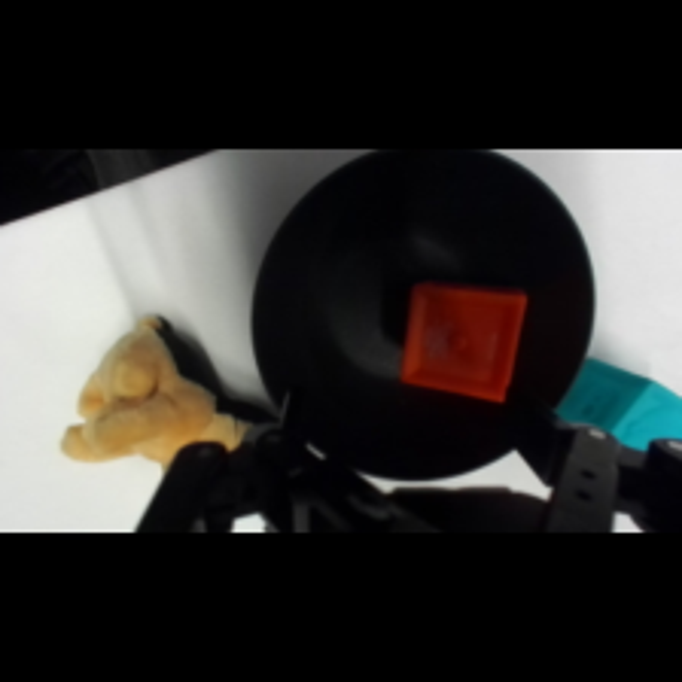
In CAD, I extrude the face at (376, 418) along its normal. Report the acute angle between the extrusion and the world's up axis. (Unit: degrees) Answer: Roughly 65 deg
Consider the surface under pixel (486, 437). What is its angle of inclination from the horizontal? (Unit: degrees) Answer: Roughly 69 deg
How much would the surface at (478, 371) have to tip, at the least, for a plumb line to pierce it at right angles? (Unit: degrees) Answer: Roughly 18 deg
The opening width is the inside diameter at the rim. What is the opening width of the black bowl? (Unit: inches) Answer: Roughly 6.5 inches
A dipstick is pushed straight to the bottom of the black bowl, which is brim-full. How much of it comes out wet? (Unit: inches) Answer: Roughly 2.4 inches
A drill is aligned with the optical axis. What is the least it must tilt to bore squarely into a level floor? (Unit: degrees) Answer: Roughly 13 deg
